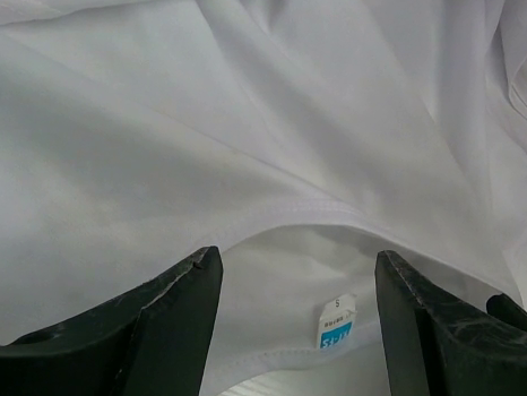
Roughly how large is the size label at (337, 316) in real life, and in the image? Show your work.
Actual size ≈ 2.5 cm
Opposite edges: (334, 345), (340, 296)
Size in pixels = sqrt((340 - 334)^2 + (345 - 296)^2) = 49 px
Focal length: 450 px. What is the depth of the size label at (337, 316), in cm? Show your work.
Depth = focal length * actual size / size in pixels = 450 * 2.5 / 49 = 23.0 cm
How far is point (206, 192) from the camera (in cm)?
21.3
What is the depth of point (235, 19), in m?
0.221
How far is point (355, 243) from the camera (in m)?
0.245
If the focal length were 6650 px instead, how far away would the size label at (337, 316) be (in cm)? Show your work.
Depth = focal length * actual size / size in pixels = 6650 * 2.5 / 49 = 339.3 cm
